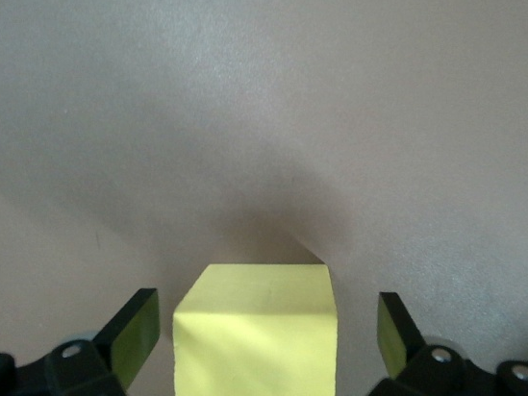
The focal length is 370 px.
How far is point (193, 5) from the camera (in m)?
0.195
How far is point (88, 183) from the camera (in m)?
0.201
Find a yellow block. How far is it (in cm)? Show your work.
Location: (256, 324)
Endpoints: (174, 330), (336, 330)
Span in the image = 336 - 174 = 162 px
Actual span: about 6.2 cm
Distance = focal length * actual span / span in the image = 370 * 6.2 / 162 = 14.2 cm
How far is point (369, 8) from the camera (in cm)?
19.3
